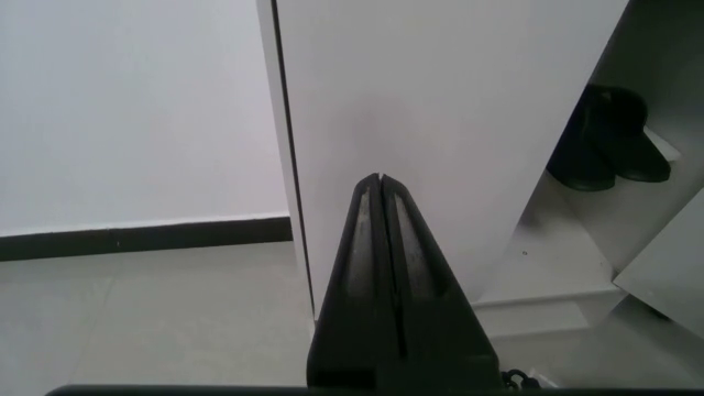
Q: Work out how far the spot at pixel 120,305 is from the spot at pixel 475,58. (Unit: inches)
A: That's roughly 25.3 inches.
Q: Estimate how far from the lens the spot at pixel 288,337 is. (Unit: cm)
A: Roughly 56.0 centimeters from the viewpoint.
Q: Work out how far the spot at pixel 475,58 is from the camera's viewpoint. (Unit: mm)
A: 224 millimeters.
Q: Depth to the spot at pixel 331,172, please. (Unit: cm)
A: Looks like 27.1 centimeters.
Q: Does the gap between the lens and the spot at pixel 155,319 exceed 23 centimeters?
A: yes
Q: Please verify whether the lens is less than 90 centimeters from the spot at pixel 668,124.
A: yes
